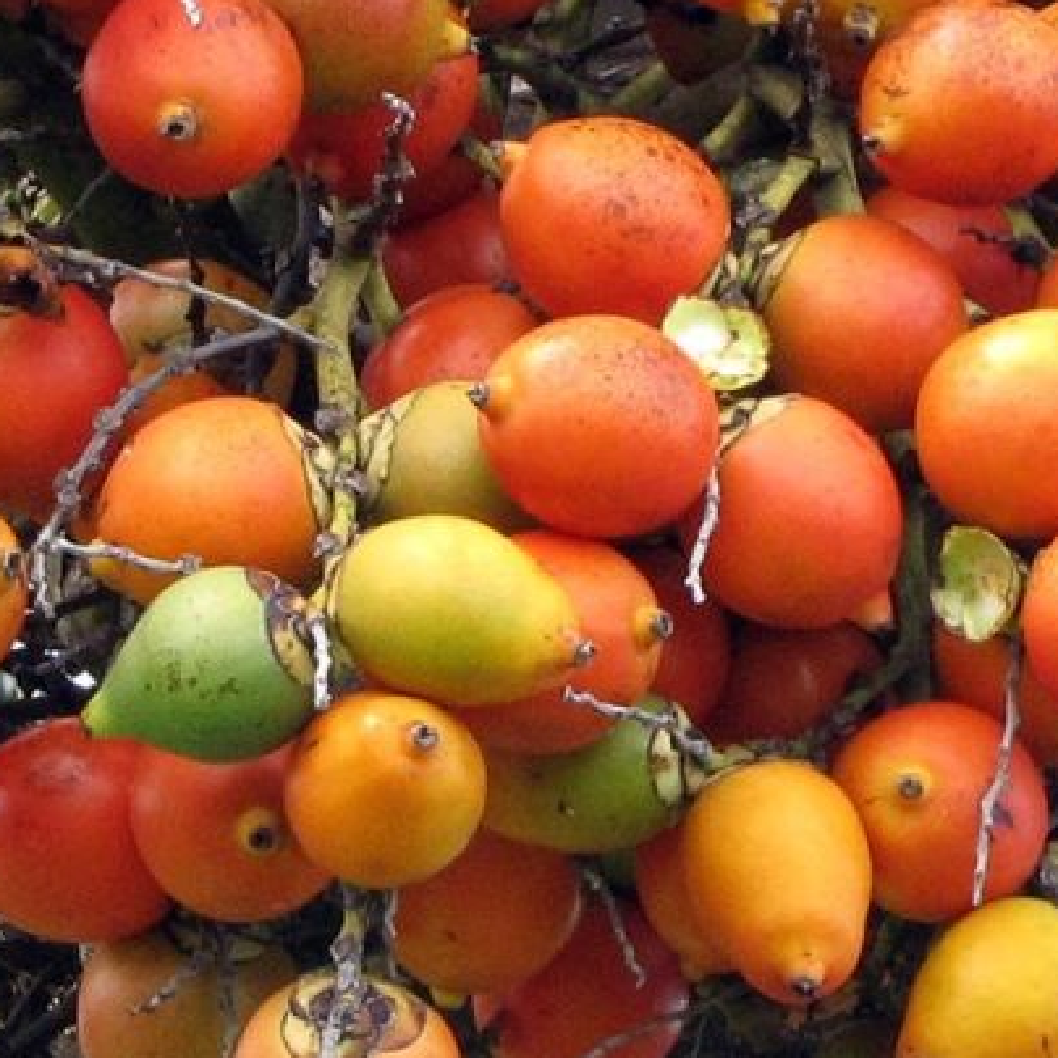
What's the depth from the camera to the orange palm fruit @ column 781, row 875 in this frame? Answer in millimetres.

around 1033 mm

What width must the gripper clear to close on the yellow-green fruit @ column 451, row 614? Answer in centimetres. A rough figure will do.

around 3 cm

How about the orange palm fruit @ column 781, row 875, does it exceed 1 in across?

yes

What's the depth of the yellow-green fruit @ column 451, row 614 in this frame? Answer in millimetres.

around 1011 mm

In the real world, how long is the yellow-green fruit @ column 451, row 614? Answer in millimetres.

around 50 mm

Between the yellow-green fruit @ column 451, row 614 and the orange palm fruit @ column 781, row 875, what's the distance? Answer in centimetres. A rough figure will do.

around 9 cm

